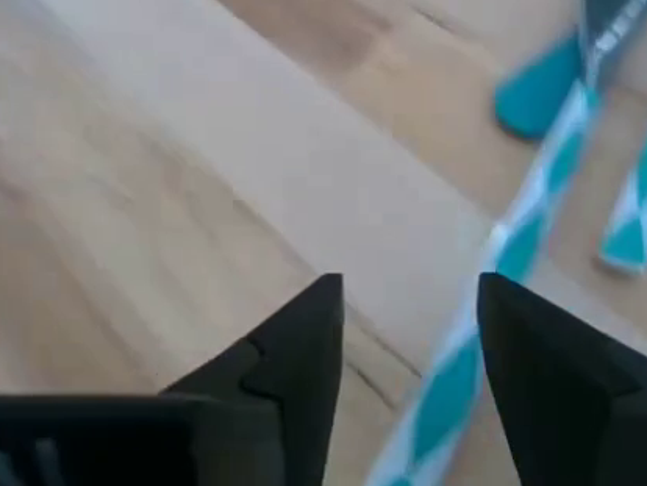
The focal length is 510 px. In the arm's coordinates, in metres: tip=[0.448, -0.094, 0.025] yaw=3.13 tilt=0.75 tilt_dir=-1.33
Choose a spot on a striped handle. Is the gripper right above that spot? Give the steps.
Striped handle: at (514, 252)
Spot straight below the gripper: (428, 313)
Offset right in the picture ≈ 0.023 m
Offset up in the picture ≈ 0.014 m
Picture right, in the arm's axes = (cos(yaw), sin(yaw)) = (cos(3.13), sin(3.13)) = (-1.000, 0.012)
Picture up, in the arm's axes = (-sin(yaw), cos(yaw)) = (-0.012, -1.000)
Move = offset right × picture right + offset up × picture up = 0.023 × (-1.000, 0.012) + 0.014 × (-0.012, -1.000) = (-0.023, -0.014) m
New position = tip + move = (0.448, -0.094) + (-0.023, -0.014) = (0.425, -0.108) m
Distance to move = √((-0.023)² + (-0.014)²) = 0.027 m
Lined up (within 0.02 m)? 0.027 ≥ 0.02, so no
